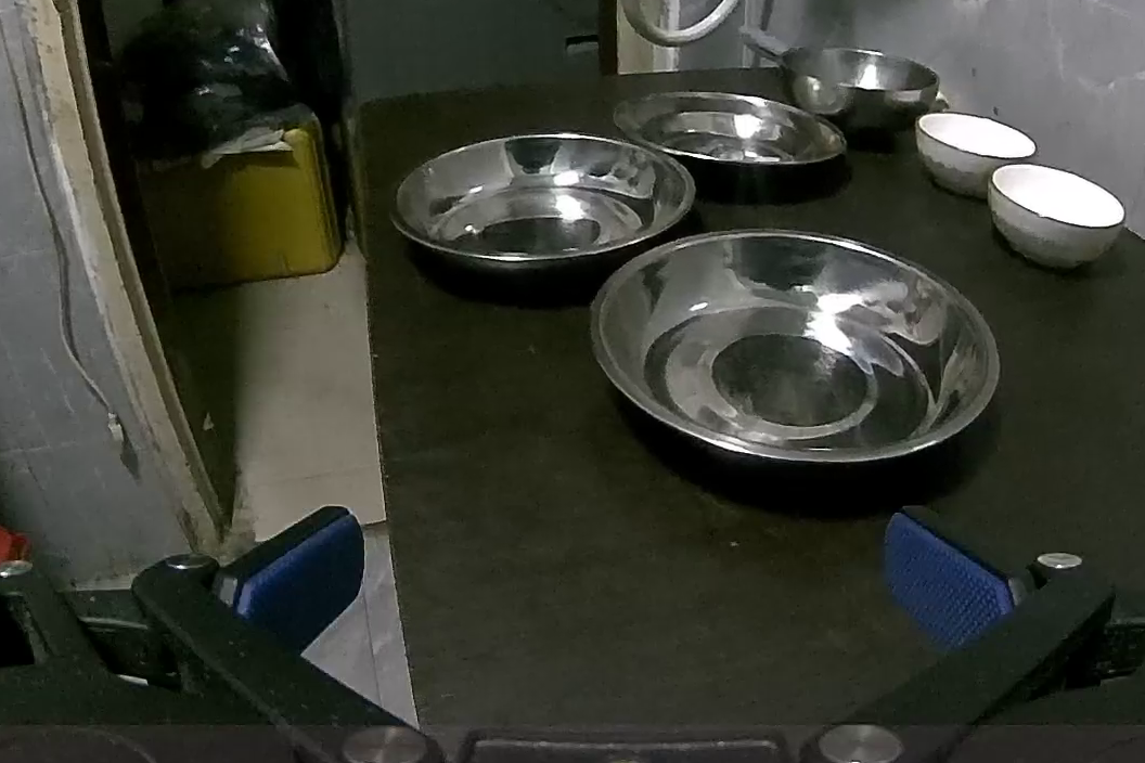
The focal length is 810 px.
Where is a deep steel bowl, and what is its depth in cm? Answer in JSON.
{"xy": [520, 201], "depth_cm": 48.0}
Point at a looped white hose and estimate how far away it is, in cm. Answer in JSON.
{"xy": [720, 14], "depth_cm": 89.7}
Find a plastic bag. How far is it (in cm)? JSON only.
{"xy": [202, 73], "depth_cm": 157.0}
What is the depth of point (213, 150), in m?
1.60
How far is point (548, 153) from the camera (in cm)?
49.5
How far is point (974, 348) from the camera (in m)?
0.31
